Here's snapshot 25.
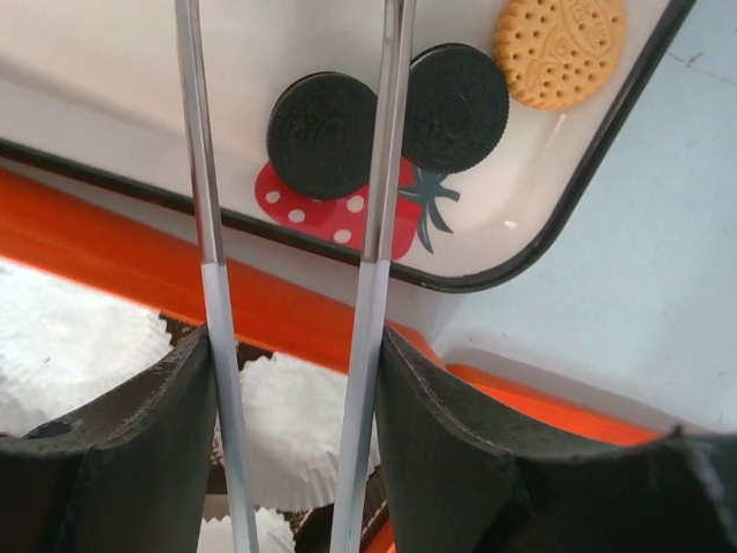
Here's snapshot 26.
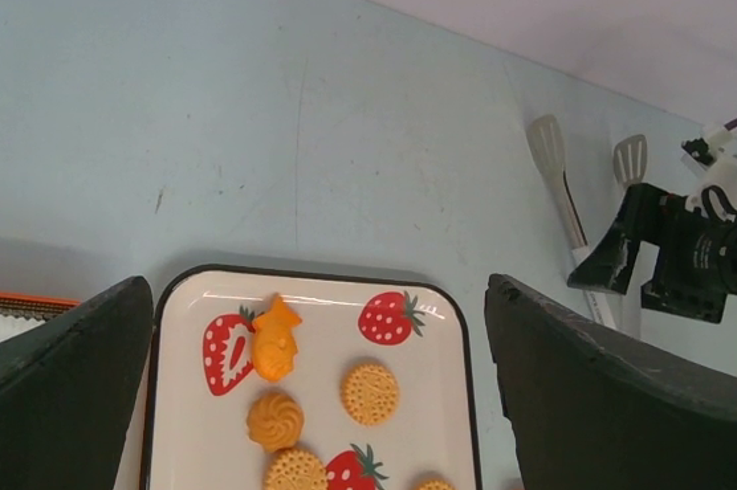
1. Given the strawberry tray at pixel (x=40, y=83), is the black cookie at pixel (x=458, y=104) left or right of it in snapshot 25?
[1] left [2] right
[2]
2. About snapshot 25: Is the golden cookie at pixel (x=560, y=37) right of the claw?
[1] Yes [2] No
[1]
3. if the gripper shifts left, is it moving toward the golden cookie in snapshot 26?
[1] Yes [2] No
[1]
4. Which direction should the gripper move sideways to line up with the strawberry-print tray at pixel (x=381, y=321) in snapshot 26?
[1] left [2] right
[2]
